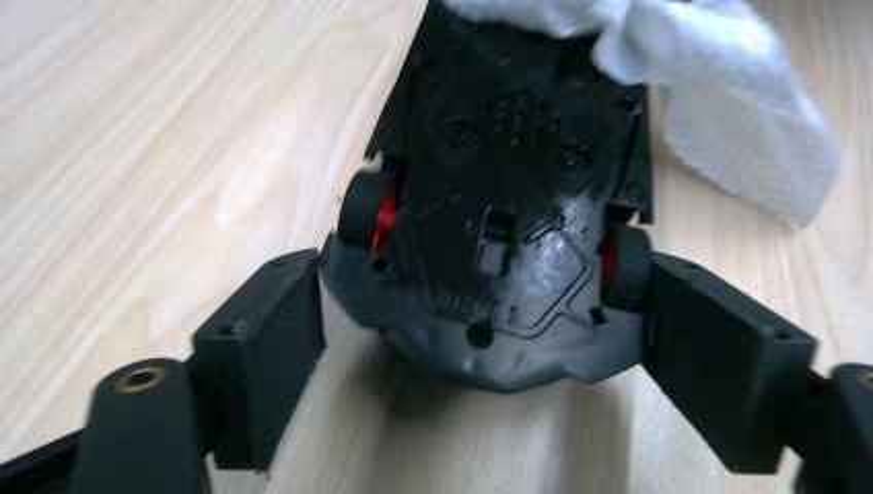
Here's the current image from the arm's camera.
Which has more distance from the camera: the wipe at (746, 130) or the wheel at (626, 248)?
The wipe
